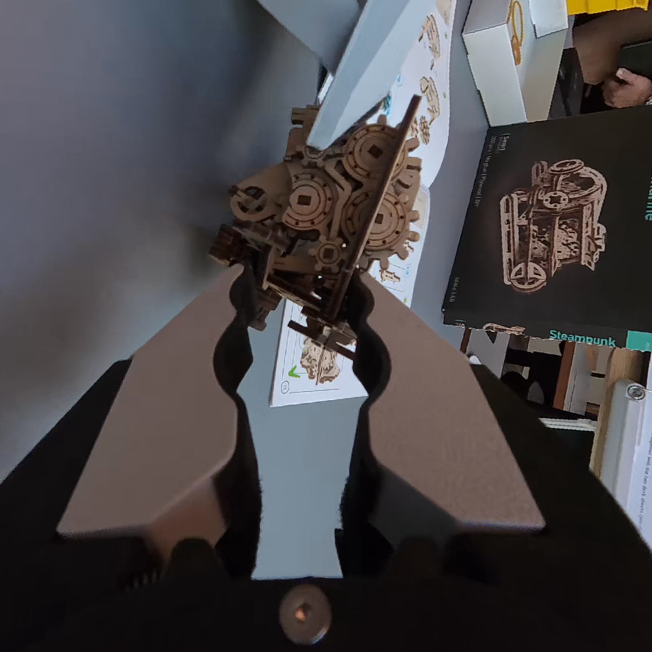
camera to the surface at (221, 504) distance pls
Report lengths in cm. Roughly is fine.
around 7 centimetres
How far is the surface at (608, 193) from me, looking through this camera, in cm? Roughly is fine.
around 34 centimetres
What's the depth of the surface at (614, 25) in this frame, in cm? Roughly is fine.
around 118 centimetres
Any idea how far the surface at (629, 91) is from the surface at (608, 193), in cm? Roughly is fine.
around 121 centimetres
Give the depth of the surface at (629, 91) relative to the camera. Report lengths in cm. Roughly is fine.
around 121 centimetres
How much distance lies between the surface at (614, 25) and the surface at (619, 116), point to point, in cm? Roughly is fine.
around 118 centimetres
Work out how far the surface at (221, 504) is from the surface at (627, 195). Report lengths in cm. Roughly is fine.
around 37 centimetres
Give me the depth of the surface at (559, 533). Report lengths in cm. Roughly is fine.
around 6 centimetres
